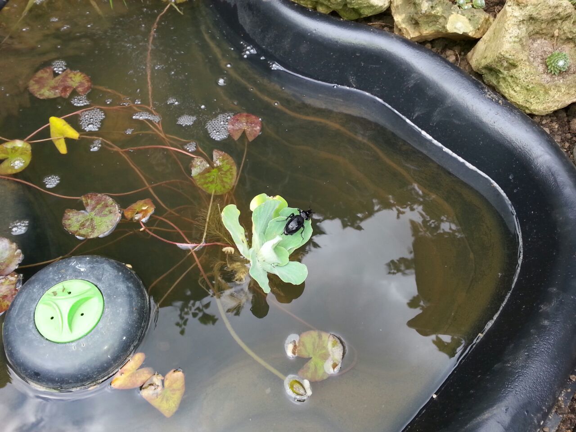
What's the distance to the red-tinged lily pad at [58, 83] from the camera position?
50 cm
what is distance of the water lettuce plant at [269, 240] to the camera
38 cm
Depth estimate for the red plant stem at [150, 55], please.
54 cm
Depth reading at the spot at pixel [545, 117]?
45 cm
